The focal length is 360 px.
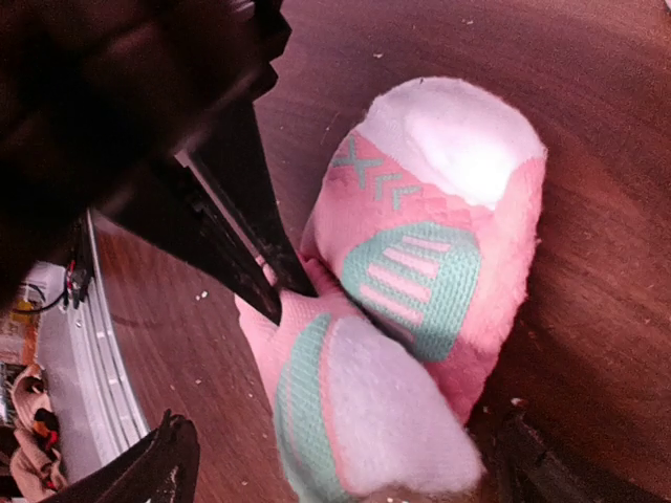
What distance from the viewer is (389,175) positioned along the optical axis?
11.7 centimetres

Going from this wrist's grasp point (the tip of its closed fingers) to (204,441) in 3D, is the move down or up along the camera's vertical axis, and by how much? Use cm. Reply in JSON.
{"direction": "down", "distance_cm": 5.6}

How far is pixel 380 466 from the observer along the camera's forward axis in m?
0.060

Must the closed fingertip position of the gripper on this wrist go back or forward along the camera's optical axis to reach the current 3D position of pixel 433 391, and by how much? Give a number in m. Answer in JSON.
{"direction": "back", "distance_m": 0.018}

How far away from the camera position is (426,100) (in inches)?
4.12

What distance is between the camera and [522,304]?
10.0cm

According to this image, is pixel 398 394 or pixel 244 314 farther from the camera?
pixel 244 314

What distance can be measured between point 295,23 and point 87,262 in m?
0.357

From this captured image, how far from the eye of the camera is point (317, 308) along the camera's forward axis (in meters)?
0.106

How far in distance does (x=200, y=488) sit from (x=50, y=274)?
0.643m

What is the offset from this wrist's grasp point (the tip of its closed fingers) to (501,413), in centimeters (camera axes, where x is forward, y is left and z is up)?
(0.3, -4.9, 0.3)

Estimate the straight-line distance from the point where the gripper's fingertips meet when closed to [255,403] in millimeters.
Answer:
79

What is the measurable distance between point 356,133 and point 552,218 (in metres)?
0.078

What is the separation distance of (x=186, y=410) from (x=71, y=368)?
320 millimetres

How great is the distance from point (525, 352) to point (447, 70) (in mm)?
113

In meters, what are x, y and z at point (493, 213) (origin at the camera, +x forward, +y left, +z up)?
(0.088, -0.040, 0.009)

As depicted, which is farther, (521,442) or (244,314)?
(244,314)

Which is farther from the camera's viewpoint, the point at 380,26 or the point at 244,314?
the point at 380,26

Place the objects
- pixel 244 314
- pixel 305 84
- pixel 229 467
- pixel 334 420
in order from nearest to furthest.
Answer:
pixel 334 420
pixel 244 314
pixel 229 467
pixel 305 84

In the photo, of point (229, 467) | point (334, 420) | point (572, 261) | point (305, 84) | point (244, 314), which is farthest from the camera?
point (305, 84)

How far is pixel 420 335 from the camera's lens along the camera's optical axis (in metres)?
0.092

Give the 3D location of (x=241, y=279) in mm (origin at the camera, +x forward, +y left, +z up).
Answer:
(104, 30, -9)

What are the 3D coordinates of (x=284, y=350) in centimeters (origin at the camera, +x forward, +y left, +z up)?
(10.1, 1.6, -3.0)

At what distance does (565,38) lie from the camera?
0.103 meters

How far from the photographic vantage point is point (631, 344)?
77 millimetres

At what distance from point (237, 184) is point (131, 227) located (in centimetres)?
3.1

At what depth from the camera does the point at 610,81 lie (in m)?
0.091
